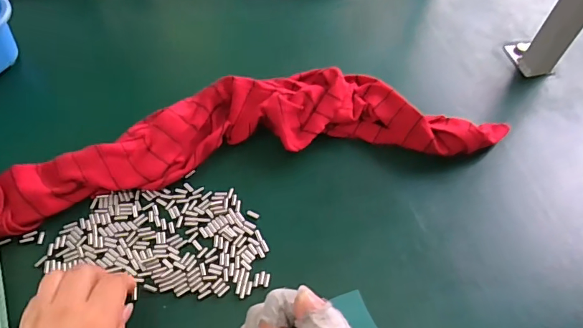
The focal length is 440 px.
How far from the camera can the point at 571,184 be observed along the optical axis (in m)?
0.505

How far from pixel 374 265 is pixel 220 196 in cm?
17.6

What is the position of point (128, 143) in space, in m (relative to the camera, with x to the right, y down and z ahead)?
(-0.176, -0.022, 0.471)

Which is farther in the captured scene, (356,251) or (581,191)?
(581,191)

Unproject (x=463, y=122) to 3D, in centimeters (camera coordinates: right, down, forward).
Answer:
(19.0, -4.6, 49.5)

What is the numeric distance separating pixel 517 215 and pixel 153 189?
0.388 metres

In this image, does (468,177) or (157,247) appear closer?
(157,247)

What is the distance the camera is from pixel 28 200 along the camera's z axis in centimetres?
43.9

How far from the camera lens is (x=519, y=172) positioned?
1.654ft

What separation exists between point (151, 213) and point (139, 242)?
1.34 inches

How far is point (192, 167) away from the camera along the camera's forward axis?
0.479 meters

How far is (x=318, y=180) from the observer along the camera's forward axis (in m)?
0.494

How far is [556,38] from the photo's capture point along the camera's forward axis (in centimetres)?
53.6

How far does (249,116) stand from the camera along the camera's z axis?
502mm

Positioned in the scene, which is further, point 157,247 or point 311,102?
point 311,102

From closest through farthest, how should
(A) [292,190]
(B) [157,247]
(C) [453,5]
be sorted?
(B) [157,247] < (A) [292,190] < (C) [453,5]

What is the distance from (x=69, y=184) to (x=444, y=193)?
0.399 m

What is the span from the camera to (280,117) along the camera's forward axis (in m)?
0.493

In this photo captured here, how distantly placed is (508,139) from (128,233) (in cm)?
44.4

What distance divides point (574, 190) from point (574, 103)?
12.6 cm

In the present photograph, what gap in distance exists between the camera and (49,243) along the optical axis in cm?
43.3

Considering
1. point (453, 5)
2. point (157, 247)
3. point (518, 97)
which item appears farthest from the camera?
point (453, 5)

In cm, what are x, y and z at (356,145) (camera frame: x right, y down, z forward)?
(7.6, -2.2, 52.6)
